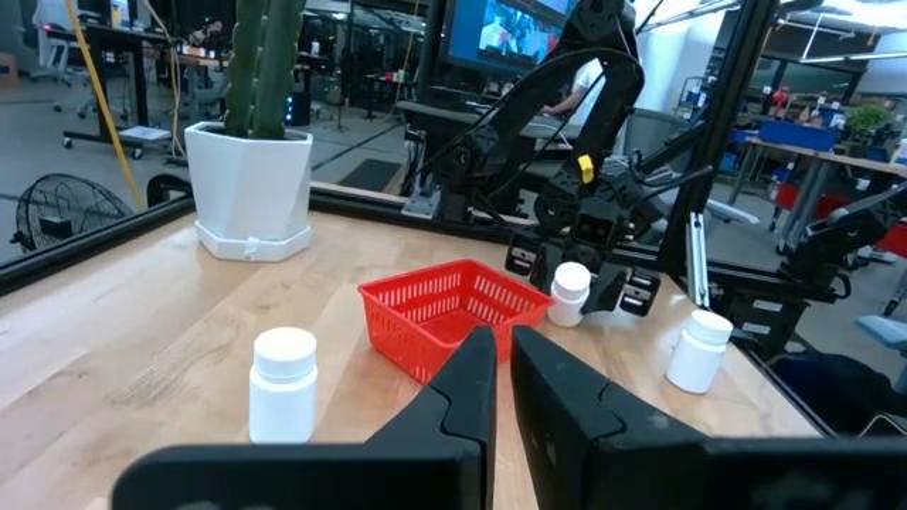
Prompt: Measured side to side, is the round cap located at column 285, row 344 larger than 5 centimetres? (yes/no)
Response: no

Prompt: In three-dimensional space, how far apart are the round cap located at column 285, row 344 and the red basket located at column 430, row 303 in cm? Answer in a sentence.
Response: The round cap located at column 285, row 344 and the red basket located at column 430, row 303 sit about 20.4 centimetres from each other.

Prompt: Please tell me whether the round cap located at column 285, row 344 or the red basket located at column 430, row 303 is farther from the camera. Answer in a sentence.
Response: Measured from the camera, the farther of the round cap located at column 285, row 344 and the red basket located at column 430, row 303 is the red basket.

